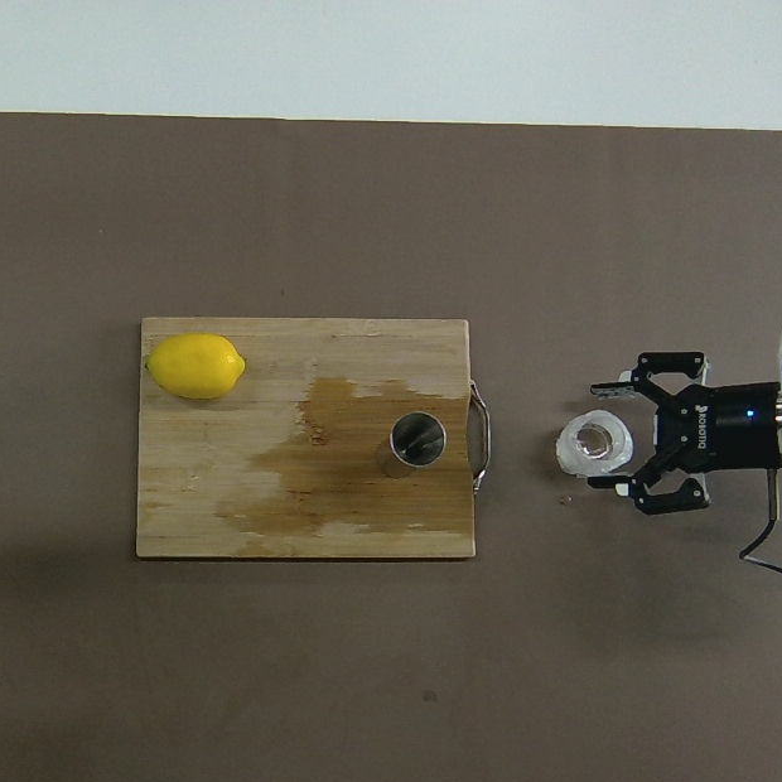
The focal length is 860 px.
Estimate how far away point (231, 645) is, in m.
0.85
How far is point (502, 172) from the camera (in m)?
0.93
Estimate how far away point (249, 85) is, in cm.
93.8
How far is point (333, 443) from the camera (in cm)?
86.4
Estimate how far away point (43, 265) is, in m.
0.90
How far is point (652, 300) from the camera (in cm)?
90.2
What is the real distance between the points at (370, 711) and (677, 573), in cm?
33.8
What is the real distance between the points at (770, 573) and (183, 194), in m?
0.71
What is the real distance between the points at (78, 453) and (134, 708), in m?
0.26
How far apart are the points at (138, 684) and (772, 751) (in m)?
0.63
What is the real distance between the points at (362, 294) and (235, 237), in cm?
14.9
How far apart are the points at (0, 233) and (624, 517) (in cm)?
71.0
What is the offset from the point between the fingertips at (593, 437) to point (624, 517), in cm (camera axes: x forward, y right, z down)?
2.9, 4.2, 8.2
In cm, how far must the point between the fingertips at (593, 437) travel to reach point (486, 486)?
11.4
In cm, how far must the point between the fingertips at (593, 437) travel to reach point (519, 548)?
13.2
